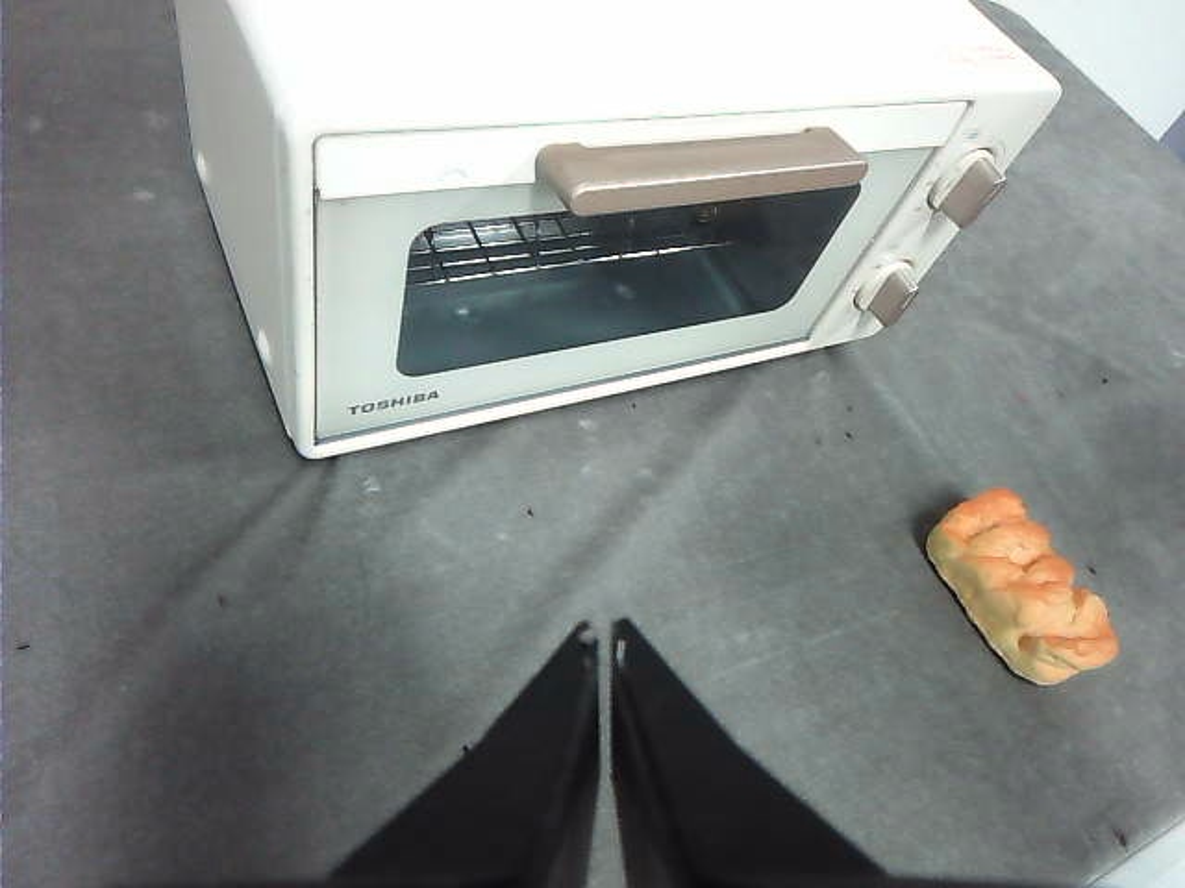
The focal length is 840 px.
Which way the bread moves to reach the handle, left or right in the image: left.
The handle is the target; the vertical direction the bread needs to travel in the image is up.
